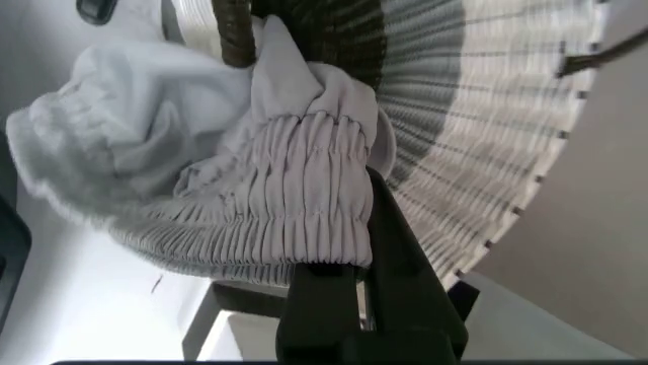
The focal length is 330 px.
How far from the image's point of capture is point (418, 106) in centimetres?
42.9

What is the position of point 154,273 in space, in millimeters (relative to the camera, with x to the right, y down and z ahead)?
(-315, 169, 617)

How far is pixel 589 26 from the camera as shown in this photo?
0.851 feet

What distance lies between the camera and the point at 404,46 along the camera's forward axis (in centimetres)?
44.1

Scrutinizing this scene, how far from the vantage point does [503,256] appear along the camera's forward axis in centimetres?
80.4

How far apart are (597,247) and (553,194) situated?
0.457 feet

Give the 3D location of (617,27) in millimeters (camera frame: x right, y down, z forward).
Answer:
(686, -360, 747)

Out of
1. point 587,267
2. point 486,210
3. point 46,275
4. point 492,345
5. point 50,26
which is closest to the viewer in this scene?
point 486,210

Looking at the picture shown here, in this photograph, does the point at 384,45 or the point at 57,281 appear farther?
the point at 57,281

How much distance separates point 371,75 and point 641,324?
0.705m

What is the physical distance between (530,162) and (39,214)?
0.672 m

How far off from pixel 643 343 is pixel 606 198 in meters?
0.282

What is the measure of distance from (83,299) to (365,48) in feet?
2.110

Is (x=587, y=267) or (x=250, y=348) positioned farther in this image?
(x=587, y=267)

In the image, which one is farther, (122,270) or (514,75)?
(122,270)

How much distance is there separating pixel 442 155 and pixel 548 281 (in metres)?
0.569

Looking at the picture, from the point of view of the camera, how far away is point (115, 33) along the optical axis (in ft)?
1.613

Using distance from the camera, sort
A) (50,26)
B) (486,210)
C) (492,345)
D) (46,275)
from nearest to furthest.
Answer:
(486,210) → (50,26) → (46,275) → (492,345)

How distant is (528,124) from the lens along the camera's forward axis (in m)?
0.306

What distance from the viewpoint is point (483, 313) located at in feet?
3.164

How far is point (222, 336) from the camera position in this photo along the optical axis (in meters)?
0.582

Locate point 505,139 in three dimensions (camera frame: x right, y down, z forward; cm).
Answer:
(18.3, -4.4, 32.3)

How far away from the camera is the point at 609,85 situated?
0.727 m
